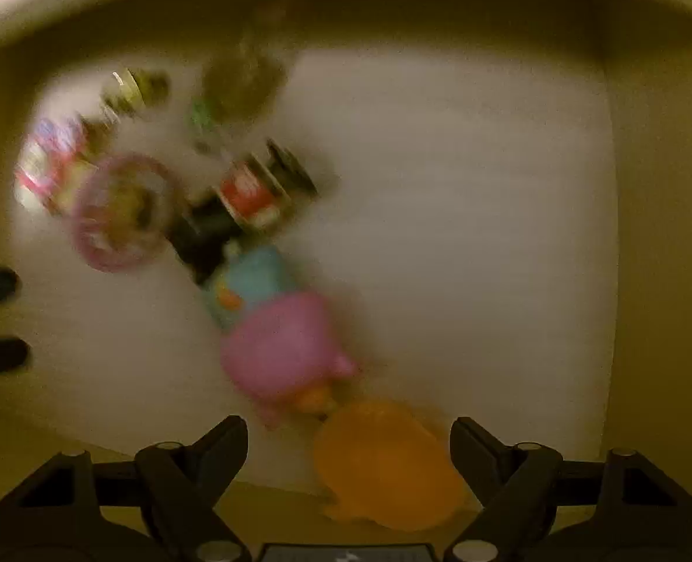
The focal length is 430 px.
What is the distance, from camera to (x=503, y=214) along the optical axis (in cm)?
19.2

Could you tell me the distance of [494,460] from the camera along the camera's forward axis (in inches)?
3.70

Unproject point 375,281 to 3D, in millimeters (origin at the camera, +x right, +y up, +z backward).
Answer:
(13, 0, -196)

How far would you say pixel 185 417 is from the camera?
0.680ft

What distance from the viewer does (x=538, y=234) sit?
190 millimetres

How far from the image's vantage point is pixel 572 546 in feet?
0.167

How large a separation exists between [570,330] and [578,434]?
5.0 cm

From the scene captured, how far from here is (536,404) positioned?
185mm

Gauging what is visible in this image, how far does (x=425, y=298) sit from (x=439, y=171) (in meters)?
0.059

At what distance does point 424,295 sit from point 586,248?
0.269ft

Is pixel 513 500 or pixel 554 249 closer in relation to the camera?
pixel 513 500

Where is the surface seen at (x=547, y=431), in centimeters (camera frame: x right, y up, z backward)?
(9.4, -6.8, -18.2)

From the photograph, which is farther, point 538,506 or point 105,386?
point 105,386

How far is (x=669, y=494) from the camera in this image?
0.061 m

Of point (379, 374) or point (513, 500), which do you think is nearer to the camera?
point (513, 500)

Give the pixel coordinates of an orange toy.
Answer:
[389,463]

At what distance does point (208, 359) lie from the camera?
0.208 m

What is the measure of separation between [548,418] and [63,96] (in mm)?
341
